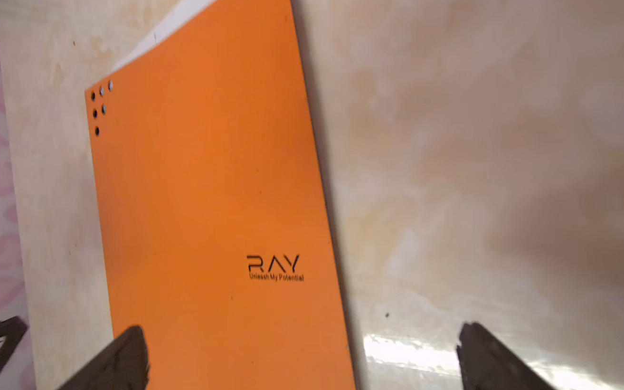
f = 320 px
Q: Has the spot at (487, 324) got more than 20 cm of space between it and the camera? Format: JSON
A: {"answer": false}
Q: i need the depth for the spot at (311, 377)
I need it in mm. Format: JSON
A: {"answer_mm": 179}
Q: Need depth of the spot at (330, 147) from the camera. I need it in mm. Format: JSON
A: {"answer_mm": 158}
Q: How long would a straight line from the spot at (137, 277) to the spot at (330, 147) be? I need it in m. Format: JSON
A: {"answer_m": 0.206}
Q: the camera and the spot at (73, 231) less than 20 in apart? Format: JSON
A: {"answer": true}
